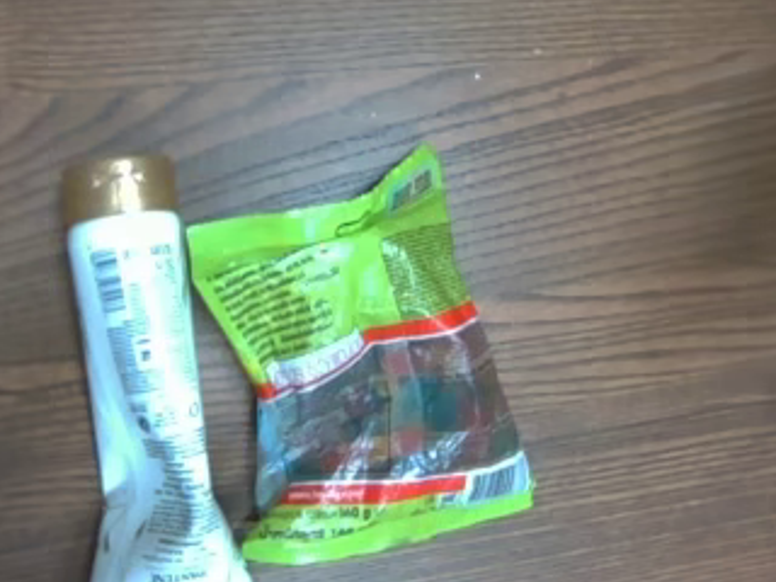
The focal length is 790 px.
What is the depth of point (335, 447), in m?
0.340
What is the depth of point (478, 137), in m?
0.410
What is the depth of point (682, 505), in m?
0.396
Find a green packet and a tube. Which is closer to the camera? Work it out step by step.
Green packet: at (394, 464), depth ≈ 34.1 cm
Tube: at (168, 578), depth ≈ 30.4 cm
Comparison: 30.4 < 34.1
Answer: tube
